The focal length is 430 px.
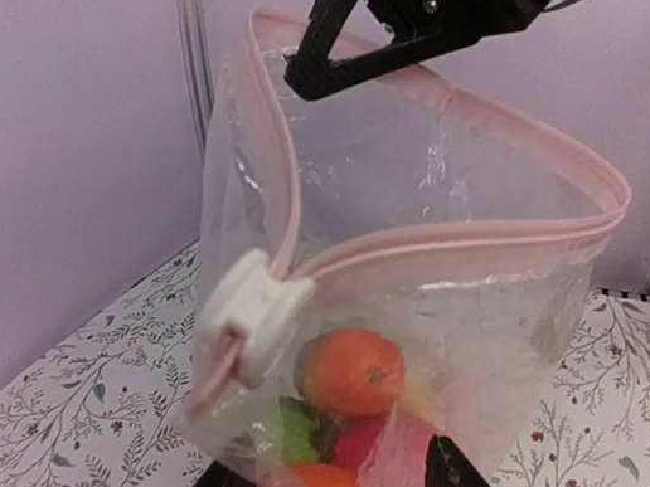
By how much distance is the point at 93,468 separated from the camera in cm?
32.0

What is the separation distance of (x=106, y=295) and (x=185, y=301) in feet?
0.45

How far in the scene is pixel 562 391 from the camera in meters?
0.35

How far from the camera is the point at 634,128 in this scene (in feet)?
1.41

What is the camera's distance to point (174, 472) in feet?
1.05

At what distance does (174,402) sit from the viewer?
39.4 centimetres

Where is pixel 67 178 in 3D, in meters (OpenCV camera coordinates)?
(-0.338, -0.085, 0.491)

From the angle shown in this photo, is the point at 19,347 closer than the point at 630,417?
No

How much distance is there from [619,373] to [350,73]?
0.41 meters

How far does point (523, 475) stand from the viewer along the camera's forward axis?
0.939 feet

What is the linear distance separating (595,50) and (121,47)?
2.063 ft

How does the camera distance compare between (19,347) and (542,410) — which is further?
(19,347)

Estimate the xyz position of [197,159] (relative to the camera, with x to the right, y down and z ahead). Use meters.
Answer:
(-0.223, -0.146, 0.716)

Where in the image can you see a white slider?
[251,310]

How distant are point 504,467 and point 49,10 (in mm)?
691

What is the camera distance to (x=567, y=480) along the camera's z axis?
27.2 cm

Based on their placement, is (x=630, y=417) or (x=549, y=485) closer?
(x=549, y=485)

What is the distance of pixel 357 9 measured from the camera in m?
0.52
